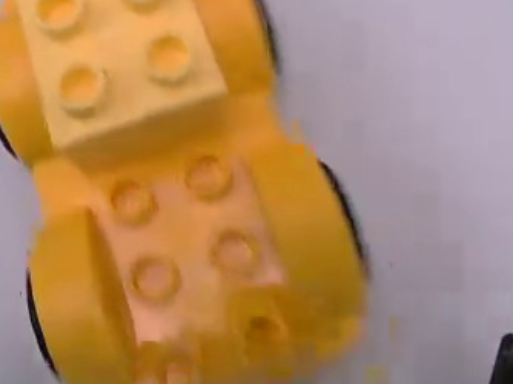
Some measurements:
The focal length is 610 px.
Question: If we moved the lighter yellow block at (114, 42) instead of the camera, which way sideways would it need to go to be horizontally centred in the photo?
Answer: right

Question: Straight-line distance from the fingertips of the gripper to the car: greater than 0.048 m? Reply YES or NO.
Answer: NO.

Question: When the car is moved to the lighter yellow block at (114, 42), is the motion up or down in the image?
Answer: up

